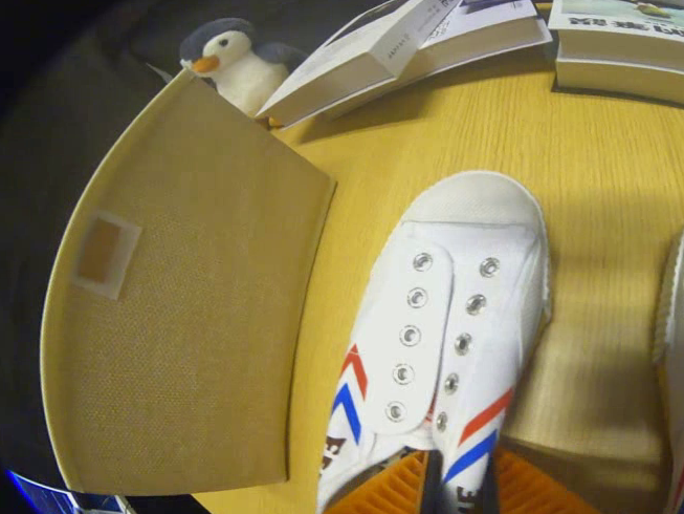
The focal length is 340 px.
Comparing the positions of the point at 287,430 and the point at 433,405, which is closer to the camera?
the point at 433,405

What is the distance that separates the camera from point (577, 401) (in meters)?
0.113

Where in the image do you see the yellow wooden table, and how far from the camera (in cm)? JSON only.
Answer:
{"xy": [608, 163], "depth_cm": 15.2}

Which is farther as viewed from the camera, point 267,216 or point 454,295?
point 267,216

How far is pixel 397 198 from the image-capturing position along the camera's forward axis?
0.241m

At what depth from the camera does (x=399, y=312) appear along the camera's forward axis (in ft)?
0.482

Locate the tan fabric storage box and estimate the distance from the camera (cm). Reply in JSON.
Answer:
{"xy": [199, 341], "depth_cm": 17.5}

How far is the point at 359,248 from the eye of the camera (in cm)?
24.2

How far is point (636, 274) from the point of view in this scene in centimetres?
11.9

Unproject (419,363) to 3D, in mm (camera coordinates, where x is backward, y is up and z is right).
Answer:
(-132, -50, 30)

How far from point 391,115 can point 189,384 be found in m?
0.289

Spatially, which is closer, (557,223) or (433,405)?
(433,405)

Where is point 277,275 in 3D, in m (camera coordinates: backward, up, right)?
(-0.232, -0.013, -0.045)

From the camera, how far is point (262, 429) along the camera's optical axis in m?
0.198

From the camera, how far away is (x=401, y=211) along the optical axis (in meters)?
0.233

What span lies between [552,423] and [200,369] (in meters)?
0.185

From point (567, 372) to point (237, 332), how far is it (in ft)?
0.599

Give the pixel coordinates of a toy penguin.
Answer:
(235,61)

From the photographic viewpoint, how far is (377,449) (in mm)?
125

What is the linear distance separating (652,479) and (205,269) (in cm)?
25.7
